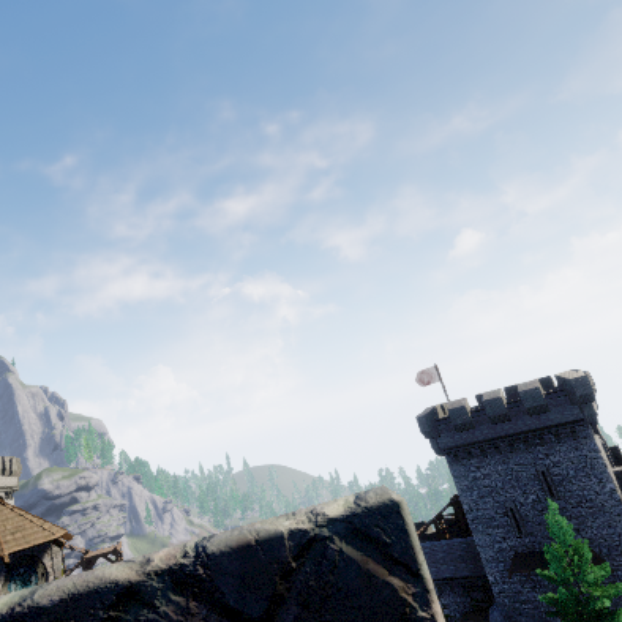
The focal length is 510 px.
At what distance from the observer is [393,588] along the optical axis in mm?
1175

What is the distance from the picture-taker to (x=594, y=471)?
37173 millimetres

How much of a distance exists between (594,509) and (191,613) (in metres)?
42.3

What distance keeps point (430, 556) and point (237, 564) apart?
159 feet

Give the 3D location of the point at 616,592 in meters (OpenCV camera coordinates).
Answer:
(15.32, 14.62, 29.25)

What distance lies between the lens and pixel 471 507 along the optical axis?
132 feet

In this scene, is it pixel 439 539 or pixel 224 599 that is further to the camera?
pixel 439 539

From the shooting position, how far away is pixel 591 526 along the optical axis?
37.0m

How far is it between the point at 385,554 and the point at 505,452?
41.8 metres

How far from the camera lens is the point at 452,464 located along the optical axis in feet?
135

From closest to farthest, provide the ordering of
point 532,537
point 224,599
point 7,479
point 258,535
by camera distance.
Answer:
1. point 224,599
2. point 258,535
3. point 532,537
4. point 7,479

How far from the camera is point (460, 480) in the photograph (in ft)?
134

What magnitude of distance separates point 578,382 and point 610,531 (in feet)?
31.5

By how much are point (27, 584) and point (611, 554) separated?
35275 mm

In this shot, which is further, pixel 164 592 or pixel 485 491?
pixel 485 491

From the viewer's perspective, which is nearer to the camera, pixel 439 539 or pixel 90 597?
pixel 90 597

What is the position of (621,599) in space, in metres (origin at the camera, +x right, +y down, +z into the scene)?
(19.13, 18.37, 36.01)

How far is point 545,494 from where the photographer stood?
3826 centimetres

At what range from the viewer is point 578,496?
37453mm

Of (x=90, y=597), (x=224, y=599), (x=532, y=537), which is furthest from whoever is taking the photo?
(x=532, y=537)

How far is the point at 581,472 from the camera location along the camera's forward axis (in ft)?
123

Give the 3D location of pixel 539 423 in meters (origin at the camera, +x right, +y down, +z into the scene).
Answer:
(15.33, 7.93, 38.33)

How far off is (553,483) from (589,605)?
32.9 feet
